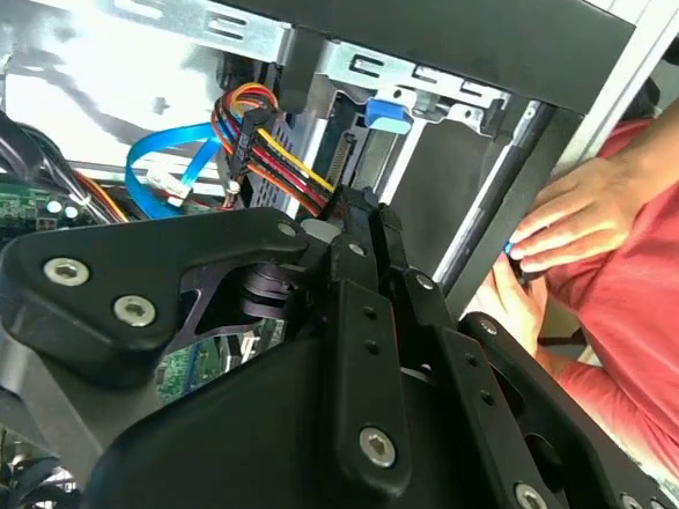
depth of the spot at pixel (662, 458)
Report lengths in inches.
about 26.9 inches
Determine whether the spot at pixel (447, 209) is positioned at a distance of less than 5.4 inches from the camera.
no
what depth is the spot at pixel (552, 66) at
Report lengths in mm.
about 170 millimeters
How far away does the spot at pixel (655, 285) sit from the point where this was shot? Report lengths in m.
about 0.660 meters
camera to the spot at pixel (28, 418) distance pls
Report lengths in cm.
about 7.3 centimeters
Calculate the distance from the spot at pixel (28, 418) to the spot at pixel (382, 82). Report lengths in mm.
about 134 millimeters
